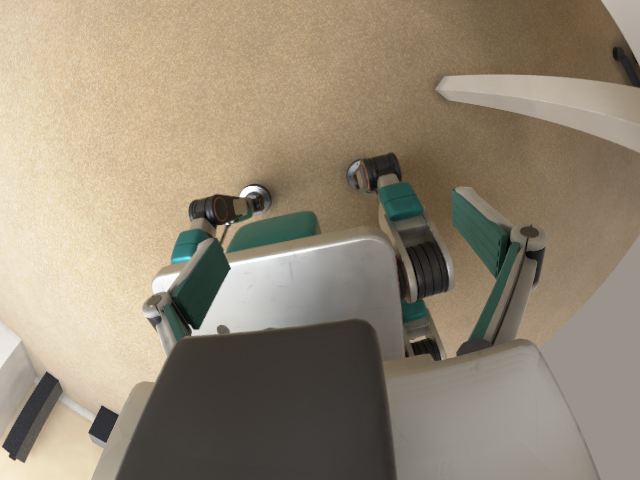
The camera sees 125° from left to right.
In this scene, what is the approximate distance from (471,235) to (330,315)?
0.23 m

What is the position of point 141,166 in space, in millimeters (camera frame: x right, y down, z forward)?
(-580, -239, 808)

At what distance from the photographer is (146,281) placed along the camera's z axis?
1039mm

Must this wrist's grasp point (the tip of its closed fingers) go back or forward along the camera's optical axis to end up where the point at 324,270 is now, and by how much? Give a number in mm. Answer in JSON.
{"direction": "forward", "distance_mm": 129}

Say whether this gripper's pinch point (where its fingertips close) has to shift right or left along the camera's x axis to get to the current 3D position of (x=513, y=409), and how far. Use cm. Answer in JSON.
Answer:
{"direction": "right", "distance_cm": 2.3}

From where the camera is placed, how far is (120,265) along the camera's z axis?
100.8 cm

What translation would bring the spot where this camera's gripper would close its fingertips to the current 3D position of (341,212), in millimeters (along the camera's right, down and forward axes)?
(56, -77, 700)

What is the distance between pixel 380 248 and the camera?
0.940 ft

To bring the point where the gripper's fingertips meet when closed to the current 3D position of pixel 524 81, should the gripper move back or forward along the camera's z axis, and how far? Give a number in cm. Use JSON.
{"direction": "forward", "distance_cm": 15.7}

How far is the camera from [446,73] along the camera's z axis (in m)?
0.66

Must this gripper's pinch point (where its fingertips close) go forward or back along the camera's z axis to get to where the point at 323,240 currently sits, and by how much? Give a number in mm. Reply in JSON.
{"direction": "forward", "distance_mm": 120}

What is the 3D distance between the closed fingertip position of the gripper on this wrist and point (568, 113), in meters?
0.35

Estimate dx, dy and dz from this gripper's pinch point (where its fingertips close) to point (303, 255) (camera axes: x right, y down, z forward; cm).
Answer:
(-2.5, 2.1, 12.1)

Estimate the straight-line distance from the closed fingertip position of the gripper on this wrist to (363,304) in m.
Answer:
0.17

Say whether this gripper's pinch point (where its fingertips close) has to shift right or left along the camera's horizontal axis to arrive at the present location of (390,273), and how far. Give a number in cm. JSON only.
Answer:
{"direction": "right", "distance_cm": 6.6}

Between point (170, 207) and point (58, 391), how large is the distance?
2.75 metres

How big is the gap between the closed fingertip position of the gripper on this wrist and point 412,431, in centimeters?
13.9

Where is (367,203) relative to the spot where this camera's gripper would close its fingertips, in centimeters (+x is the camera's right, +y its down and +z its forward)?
(13.3, -10.3, 68.3)

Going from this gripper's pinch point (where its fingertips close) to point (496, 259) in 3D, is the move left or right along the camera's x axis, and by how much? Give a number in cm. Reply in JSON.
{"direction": "right", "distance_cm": 7.0}

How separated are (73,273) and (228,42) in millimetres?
1241
